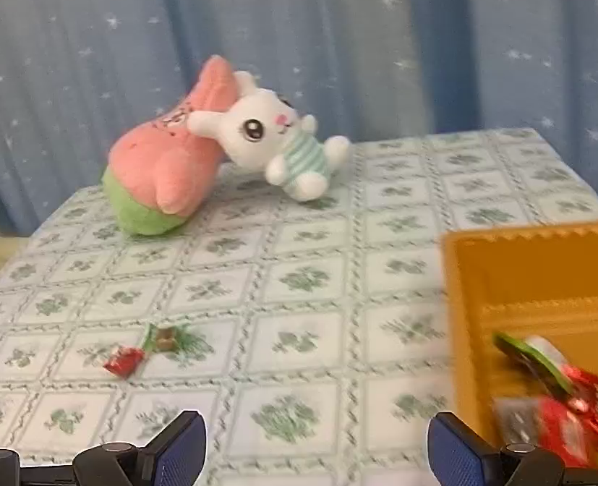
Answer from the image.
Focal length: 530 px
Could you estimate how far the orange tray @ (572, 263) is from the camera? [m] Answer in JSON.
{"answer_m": 0.415}
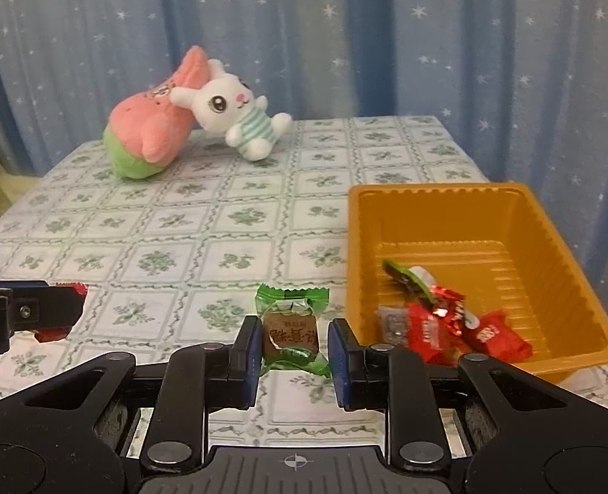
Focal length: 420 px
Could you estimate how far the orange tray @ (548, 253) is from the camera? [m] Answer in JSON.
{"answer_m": 0.367}
